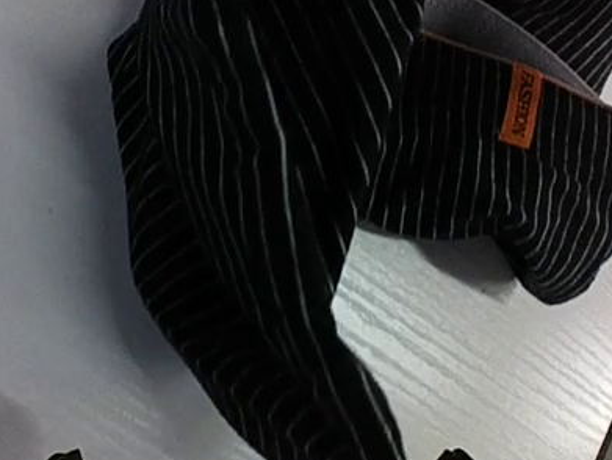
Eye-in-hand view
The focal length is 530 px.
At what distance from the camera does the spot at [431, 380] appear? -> Looks like 16.7 centimeters.
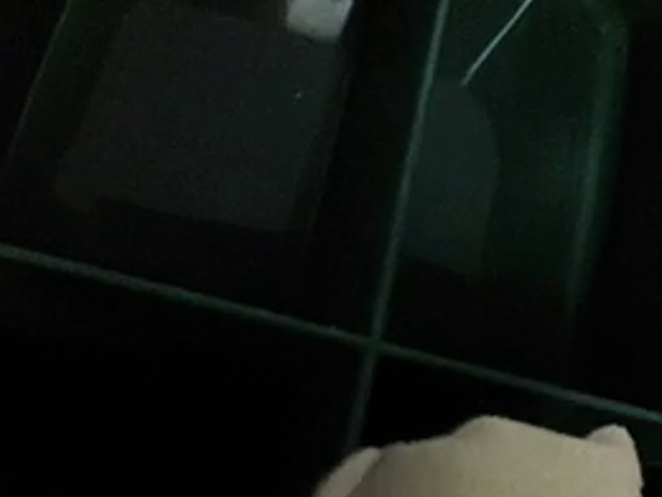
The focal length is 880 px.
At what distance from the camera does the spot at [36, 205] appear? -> Looks like 14.9 centimeters.
